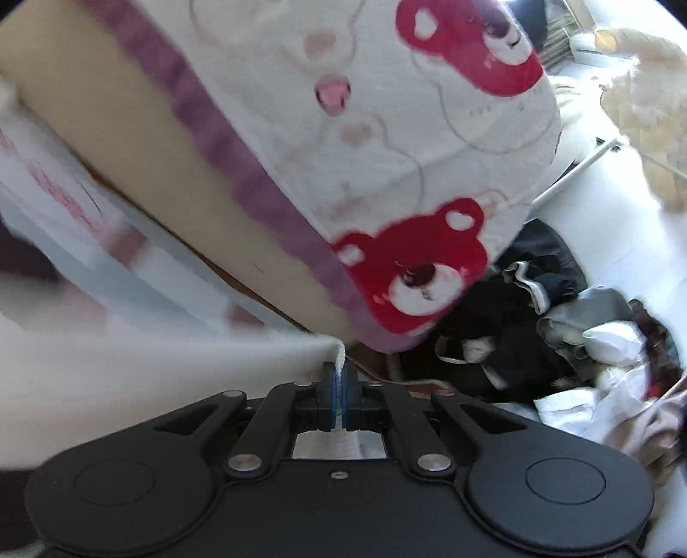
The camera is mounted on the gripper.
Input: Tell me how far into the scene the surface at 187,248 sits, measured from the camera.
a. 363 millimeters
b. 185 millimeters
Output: a
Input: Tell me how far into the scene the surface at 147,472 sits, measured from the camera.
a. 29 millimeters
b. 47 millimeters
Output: b
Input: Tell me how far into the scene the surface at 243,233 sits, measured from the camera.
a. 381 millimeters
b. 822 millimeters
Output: a
